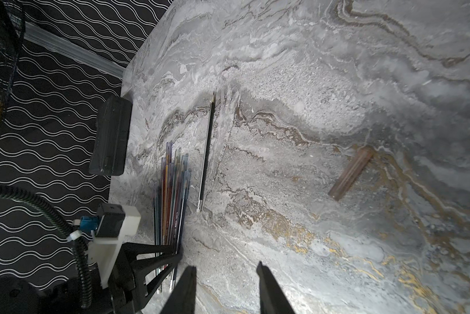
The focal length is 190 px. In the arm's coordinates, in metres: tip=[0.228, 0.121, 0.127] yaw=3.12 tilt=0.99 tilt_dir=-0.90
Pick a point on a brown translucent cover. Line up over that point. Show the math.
Brown translucent cover: pixel (365, 153)
Going straight down, the gripper lands at: (319, 251)
Offset right in the picture ≈ 0.046 m
Offset up in the picture ≈ 0.078 m
Picture right, in the arm's axes = (cos(yaw), sin(yaw)) = (cos(3.12), sin(3.12)) = (-1.000, 0.022)
Picture up, in the arm's axes = (-sin(yaw), cos(yaw)) = (-0.022, -1.000)
Move = offset right * picture right + offset up * picture up = 0.046 * (-1.000, 0.022) + 0.078 * (-0.022, -1.000) = (-0.048, -0.077) m
New position = tip + move = (0.228, 0.121) + (-0.048, -0.077) = (0.180, 0.044) m
Length of the move = sqrt((-0.048)^2 + (-0.077)^2) = 0.091 m
Already lined up (within 0.02 m)? 0.091 >= 0.02, so no
